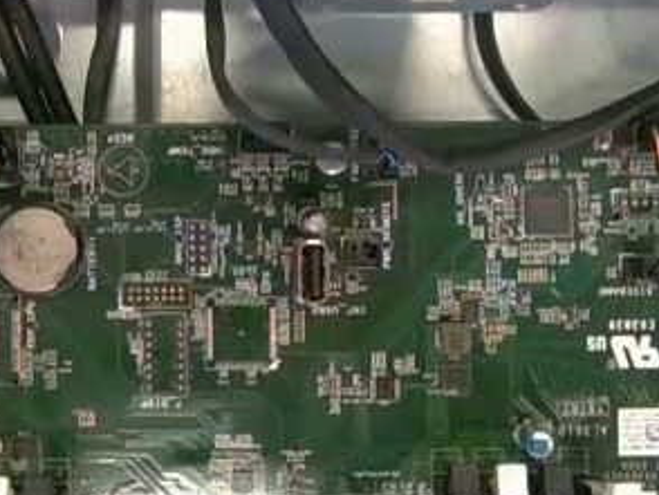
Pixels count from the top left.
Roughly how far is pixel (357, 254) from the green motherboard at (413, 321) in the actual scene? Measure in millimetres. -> 21mm
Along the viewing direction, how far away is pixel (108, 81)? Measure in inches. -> 8.8in
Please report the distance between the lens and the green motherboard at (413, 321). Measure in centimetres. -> 21.8cm
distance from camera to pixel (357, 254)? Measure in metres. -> 0.215m
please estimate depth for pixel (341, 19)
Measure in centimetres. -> 22.9cm
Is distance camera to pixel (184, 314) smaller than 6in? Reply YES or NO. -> NO
